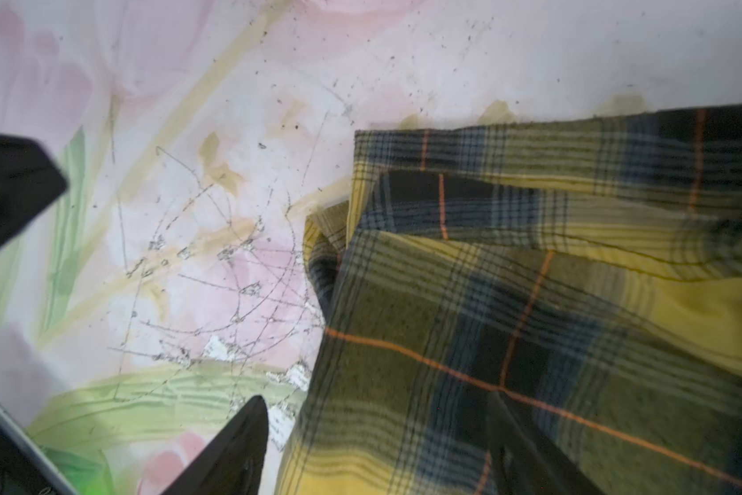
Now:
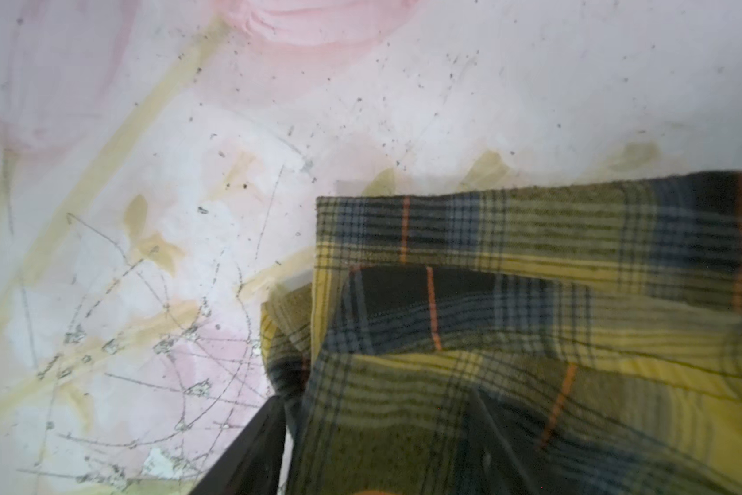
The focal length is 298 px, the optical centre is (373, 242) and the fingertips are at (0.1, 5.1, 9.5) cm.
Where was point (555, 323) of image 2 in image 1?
[539, 222]
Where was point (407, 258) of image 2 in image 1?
[424, 171]
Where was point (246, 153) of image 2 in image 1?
[299, 100]
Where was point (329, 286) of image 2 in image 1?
[362, 192]
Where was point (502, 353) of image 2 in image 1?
[496, 246]
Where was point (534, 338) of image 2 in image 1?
[522, 235]
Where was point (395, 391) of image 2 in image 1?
[410, 264]
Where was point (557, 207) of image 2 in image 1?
[546, 134]
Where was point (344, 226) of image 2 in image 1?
[376, 150]
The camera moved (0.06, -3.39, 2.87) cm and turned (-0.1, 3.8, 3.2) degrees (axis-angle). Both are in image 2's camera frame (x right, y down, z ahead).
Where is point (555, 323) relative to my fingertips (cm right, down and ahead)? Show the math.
Same point in image 1: (539, 222)
Lens distortion: small
With the camera's turn undone = (539, 222) rotated by (0.1, -3.8, -3.2) degrees = (513, 214)
Parallax in y = 214 - 323 = -109 px
Pixels from centre = 214 - 242 = -28 px
Depth = (focal length * move down - pixels from centre * move ahead) / parallax = (298 * (-3.39) - (-28) * 2.87) / (-109) = (-1010.22 - (-80.36)) / (-109) = -929.86 / (-109) = 8.5 cm
Right of the camera = (x - centre x) * depth / focal length = (555 - 373) * 8.5 / 298 = 5.2 cm
Down from the camera = (y - centre y) * depth / focal length = (323 - 242) * 8.5 / 298 = 2.3 cm
From the fingertips = (right, down, depth) - fingertips = (5.2, 2.3, 8.5) - (0.1, 5.1, 9.5) = (5.1, -2.8, -1.0) cm
Would the fingertips close on that exact spot? no
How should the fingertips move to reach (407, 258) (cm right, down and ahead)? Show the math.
Same point in image 1: (424, 171)
Lens distortion: small
With the camera's turn undone = (424, 171) rotated by (0.1, -3.8, -3.2) degrees = (400, 169)
Parallax in y = 169 - 258 = -89 px
Pixels from centre = 169 - 242 = -73 px
Depth = (focal length * move down - pixels from centre * move ahead) / parallax = (298 * (-3.39) - (-73) * 2.87) / (-89) = (-1010.22 - (-209.51)) / (-89) = -800.71 / (-89) = 9.0 cm
Right of the camera = (x - centre x) * depth / focal length = (407 - 373) * 9.0 / 298 = 1.0 cm
Down from the camera = (y - centre y) * depth / focal length = (258 - 242) * 9.0 / 298 = 0.5 cm
From the fingertips = (right, down, depth) - fingertips = (1.0, 0.5, 9.0) - (0.1, 5.1, 9.5) = (0.9, -4.6, -0.5) cm
Would the fingertips close on that exact spot? no
